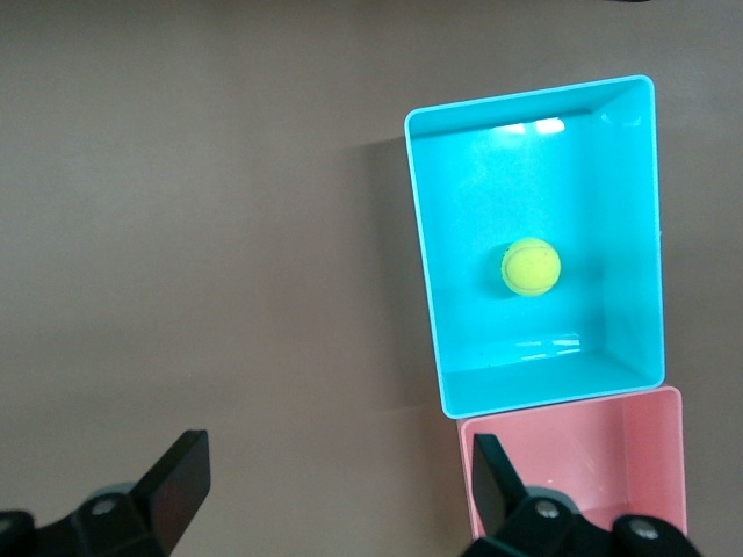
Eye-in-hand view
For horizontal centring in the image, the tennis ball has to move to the left.
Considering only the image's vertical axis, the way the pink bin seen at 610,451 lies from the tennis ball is down.
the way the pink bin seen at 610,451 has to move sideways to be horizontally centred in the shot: left.
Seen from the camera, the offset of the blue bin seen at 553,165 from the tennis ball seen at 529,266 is 43 mm to the right, 122 mm up and 43 mm forward.
